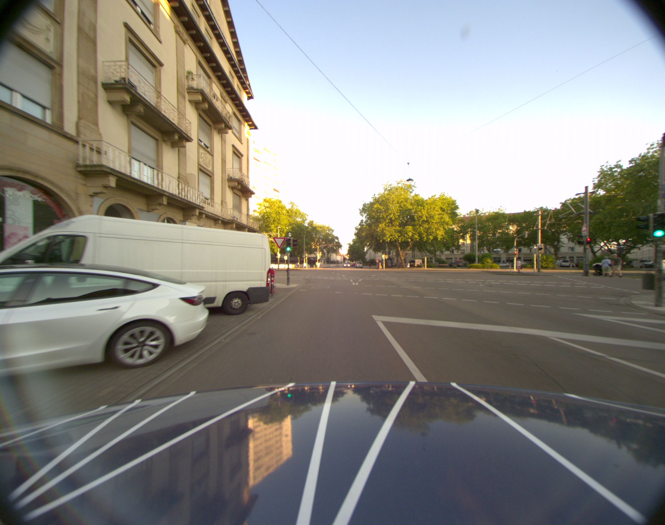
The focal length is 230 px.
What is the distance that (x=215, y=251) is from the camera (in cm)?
610

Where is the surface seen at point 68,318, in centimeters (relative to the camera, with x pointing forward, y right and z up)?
(292, -332, -66)

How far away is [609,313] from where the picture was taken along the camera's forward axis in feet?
24.8

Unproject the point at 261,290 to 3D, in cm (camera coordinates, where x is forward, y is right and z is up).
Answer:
(690, -214, -75)

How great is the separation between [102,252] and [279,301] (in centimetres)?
577

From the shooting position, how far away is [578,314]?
7.46 metres

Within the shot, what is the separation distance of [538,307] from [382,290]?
6590 millimetres

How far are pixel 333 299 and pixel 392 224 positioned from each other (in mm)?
51171

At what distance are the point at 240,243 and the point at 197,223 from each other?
34.3 ft

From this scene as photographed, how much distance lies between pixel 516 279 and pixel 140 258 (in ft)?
80.0

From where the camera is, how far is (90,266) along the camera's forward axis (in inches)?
183

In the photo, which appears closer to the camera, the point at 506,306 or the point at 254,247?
the point at 254,247

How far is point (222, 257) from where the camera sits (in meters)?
6.18

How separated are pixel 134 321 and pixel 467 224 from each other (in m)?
79.8

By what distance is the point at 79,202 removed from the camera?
811 centimetres

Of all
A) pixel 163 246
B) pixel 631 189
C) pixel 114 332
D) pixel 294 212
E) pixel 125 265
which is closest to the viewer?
pixel 114 332

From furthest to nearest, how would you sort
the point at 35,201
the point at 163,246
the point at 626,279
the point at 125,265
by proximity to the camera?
the point at 626,279
the point at 35,201
the point at 163,246
the point at 125,265

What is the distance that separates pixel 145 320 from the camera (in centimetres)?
335

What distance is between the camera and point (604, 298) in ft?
35.4

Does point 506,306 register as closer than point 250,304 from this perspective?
No

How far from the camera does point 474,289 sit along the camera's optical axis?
13.4 meters

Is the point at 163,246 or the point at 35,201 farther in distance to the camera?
the point at 35,201

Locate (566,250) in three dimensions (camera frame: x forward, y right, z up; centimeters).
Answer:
(7885, 7871, 500)
